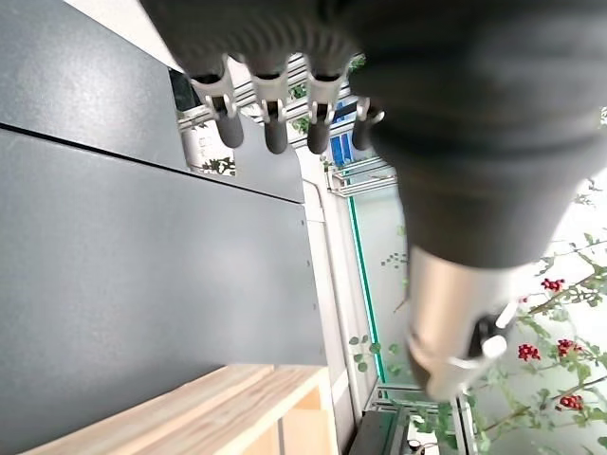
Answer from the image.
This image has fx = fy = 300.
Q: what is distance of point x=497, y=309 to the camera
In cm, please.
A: Maybe 6.4 cm.
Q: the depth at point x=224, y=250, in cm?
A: The camera is 45.6 cm from point x=224, y=250.
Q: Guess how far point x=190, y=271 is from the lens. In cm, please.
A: Roughly 38.5 cm from the viewpoint.
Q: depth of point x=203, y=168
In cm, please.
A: The depth is 44.2 cm.
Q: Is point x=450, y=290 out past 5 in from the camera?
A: no
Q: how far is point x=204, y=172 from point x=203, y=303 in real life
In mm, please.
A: Estimated: 194 mm.
